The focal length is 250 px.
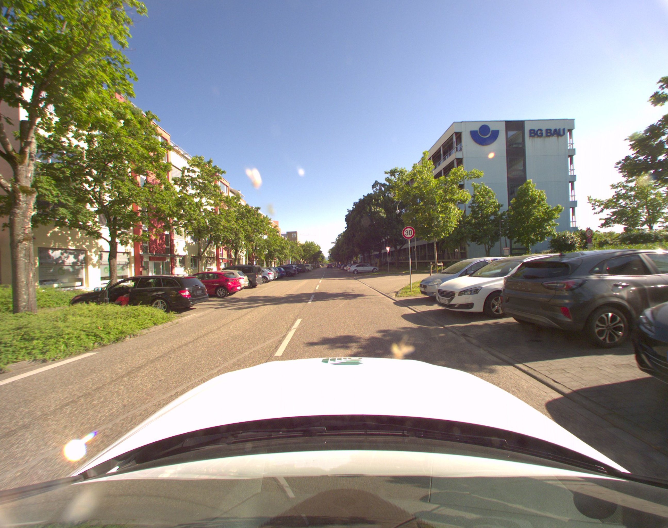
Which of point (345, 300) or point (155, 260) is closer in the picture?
point (345, 300)

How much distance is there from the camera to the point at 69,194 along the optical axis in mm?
12877

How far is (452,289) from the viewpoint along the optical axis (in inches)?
268

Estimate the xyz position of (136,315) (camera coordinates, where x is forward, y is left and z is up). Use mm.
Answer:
(6888, 5578, -1442)

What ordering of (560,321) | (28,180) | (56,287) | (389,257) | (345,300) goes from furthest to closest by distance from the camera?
(389,257), (56,287), (345,300), (28,180), (560,321)

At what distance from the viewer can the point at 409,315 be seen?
7423mm

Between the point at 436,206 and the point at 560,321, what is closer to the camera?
the point at 560,321

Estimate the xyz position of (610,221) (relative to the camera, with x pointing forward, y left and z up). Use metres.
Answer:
(18.49, -20.11, 3.00)

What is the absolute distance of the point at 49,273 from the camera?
15.7 meters

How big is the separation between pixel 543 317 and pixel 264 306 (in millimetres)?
8745

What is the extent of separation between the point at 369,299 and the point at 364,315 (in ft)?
11.0

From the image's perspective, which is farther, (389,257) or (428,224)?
(389,257)

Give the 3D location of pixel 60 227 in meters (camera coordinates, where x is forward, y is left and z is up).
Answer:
(16.18, 17.98, 2.27)

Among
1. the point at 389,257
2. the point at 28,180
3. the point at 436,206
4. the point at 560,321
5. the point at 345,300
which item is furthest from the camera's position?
the point at 389,257

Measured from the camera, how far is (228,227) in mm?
26651

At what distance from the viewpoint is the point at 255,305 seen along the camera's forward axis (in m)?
10.4

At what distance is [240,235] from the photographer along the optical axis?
3085cm

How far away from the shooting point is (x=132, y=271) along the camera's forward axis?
2187 cm

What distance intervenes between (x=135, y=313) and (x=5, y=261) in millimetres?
15376

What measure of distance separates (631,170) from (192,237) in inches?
1223

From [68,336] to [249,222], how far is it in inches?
1099

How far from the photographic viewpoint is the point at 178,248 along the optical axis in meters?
28.7

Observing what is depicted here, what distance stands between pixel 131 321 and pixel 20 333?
1.90 metres
